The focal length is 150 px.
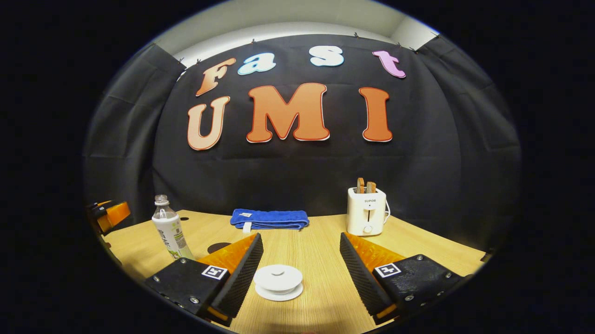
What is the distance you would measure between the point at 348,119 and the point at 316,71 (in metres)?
0.36

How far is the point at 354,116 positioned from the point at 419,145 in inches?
16.05

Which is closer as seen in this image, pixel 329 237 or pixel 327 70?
pixel 329 237

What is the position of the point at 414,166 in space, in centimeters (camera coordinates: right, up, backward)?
(61.6, 3.0, -61.5)

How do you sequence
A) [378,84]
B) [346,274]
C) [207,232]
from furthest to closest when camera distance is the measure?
[378,84], [207,232], [346,274]

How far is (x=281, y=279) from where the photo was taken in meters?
0.18

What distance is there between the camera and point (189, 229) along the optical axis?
0.45 m

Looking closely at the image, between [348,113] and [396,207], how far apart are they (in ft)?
2.02

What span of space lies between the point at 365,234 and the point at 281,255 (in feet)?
0.92

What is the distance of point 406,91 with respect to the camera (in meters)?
0.57

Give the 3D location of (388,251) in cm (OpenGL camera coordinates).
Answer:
(6.9, -7.0, -8.2)

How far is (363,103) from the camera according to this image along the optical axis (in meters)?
0.62

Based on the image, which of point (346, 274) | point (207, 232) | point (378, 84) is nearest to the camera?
point (346, 274)

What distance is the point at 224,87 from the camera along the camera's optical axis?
0.67 meters

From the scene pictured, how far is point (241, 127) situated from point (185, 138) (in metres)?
0.40

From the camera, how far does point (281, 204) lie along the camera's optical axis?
70.9 centimetres

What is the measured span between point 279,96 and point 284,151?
314 mm

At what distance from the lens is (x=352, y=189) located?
560mm

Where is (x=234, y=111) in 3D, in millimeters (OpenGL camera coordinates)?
(-329, 351, -658)

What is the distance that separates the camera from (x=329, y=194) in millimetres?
693

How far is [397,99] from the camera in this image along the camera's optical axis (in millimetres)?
589

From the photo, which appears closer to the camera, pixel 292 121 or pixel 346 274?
pixel 346 274

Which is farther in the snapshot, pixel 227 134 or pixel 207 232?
pixel 227 134
